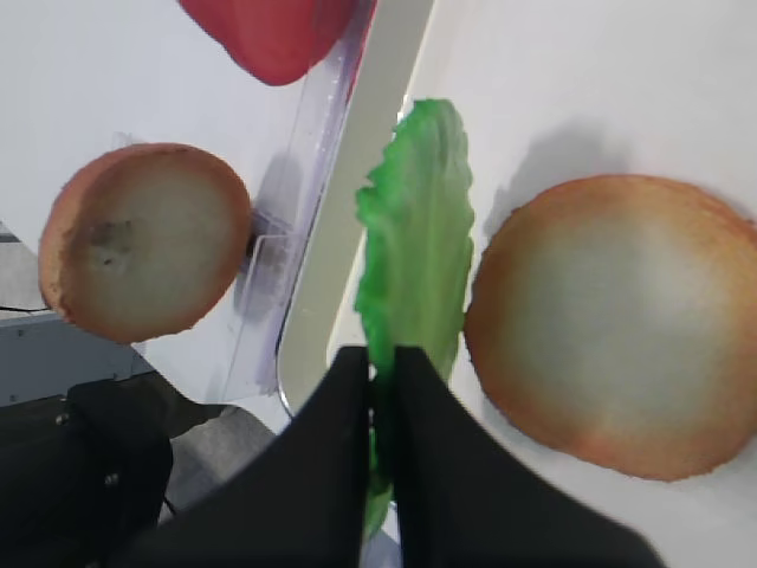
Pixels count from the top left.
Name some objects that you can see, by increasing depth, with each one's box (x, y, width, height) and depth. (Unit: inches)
- round bread bun: [465, 175, 292, 305], 7.1 in
- white tray: [407, 0, 350, 568], 8.3 in
- red toy tomato: [180, 0, 177, 85], 8.6 in
- round bread bun: [39, 143, 213, 200], 9.8 in
- clear plastic container: [215, 0, 159, 400], 11.5 in
- white tray: [0, 0, 373, 415], 15.7 in

